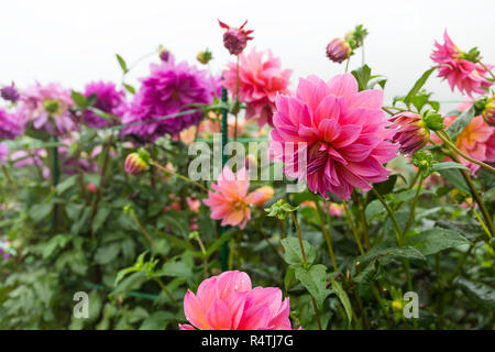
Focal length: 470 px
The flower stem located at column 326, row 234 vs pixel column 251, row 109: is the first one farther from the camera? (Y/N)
N
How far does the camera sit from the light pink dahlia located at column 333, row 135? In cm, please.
Approximately 49.7 centimeters.
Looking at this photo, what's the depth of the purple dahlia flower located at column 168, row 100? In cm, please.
I'd say 92.3 centimeters.
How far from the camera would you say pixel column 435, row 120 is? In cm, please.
About 52.9 centimeters.
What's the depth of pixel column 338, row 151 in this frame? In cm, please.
50.8 centimeters, roughly.
